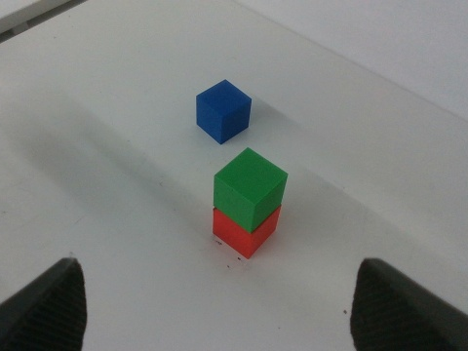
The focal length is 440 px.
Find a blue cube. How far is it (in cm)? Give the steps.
Pixel: (223, 109)
Opposite edges: (204, 91), (243, 130)
Apparent size = √((243 − 204)² + (130 − 91)²) = 55 px
True size ≈ 7.3 cm
Depth = focal length × true size / apparent size = 440 × 7.3 / 55 = 58.4 cm
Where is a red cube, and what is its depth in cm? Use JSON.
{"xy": [244, 232], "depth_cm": 44.0}
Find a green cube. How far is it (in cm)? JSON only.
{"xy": [251, 188], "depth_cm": 39.9}
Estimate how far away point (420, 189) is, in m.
0.542
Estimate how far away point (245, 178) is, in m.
0.405
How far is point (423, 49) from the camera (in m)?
0.580
